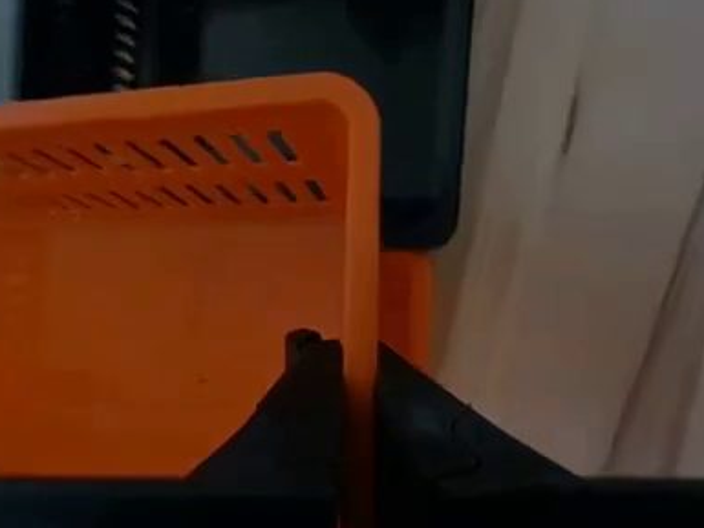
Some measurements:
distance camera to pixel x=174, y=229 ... 17 centimeters
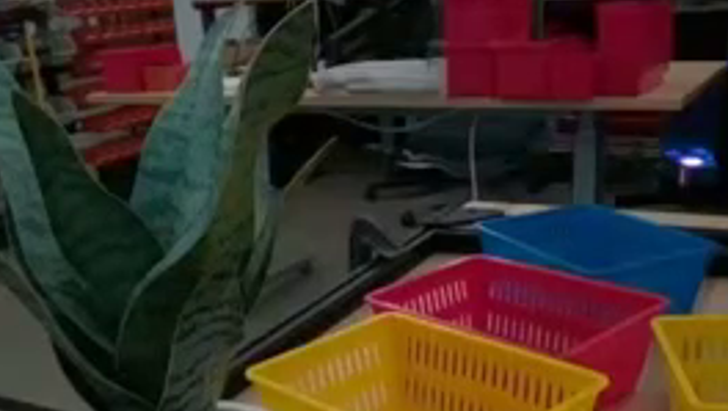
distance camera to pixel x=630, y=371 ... 52 centimeters
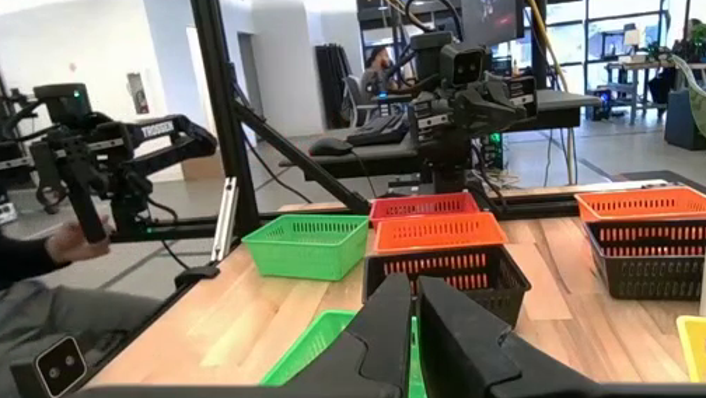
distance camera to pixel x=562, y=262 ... 55 centimeters
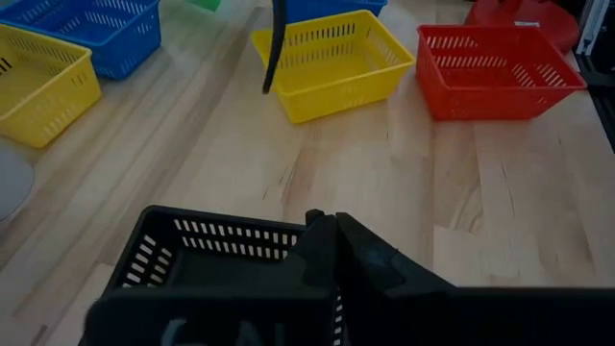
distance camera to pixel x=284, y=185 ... 31 centimeters
